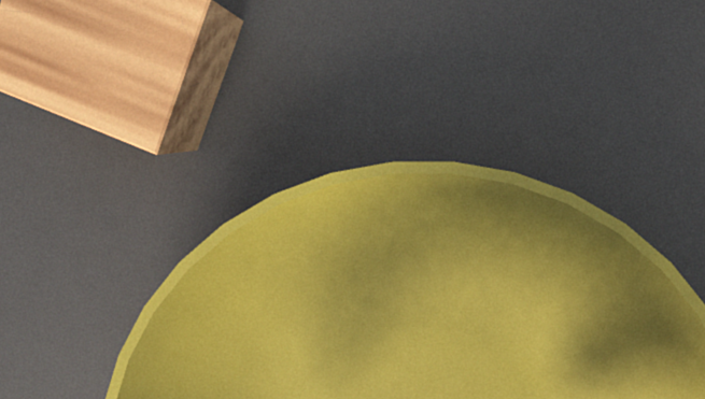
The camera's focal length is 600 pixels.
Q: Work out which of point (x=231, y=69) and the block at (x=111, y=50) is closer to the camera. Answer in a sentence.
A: The block at (x=111, y=50) is closer to the camera.
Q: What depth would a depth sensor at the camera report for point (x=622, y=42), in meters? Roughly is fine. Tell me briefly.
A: Roughly 0.18 m from the viewpoint.
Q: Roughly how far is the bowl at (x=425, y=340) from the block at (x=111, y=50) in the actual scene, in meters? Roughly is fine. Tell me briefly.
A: Roughly 0.13 m in a straight line.
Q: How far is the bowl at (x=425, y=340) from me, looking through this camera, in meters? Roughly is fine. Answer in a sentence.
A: The bowl at (x=425, y=340) sits about 0.19 m away.
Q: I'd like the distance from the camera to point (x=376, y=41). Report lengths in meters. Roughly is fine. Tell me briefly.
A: Roughly 0.19 m.
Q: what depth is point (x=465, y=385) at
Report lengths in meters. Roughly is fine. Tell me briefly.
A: Somewhere near 0.19 m.
